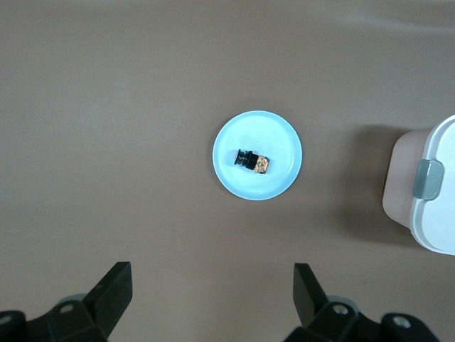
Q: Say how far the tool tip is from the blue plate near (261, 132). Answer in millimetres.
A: 448 millimetres.
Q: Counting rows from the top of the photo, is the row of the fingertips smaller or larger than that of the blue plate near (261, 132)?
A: Larger.
